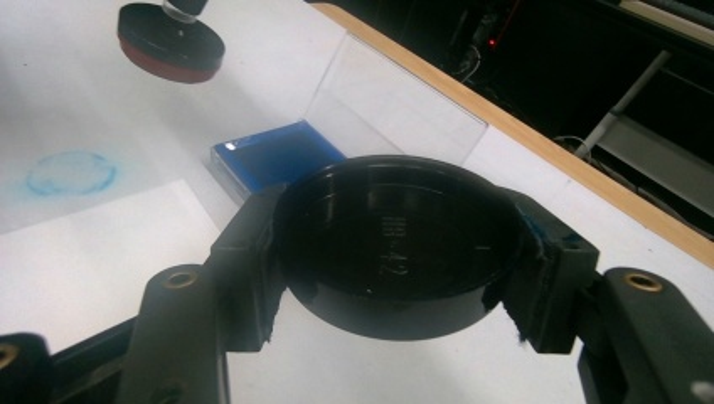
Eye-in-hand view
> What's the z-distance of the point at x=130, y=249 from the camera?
21.3 cm.
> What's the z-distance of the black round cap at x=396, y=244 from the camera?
10.2 cm.
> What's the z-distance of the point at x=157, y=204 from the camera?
24.0 cm.
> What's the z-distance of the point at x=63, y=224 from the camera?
21.4 cm.
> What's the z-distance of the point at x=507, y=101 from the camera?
177.3 cm.
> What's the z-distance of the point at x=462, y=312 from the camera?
7.3 cm.
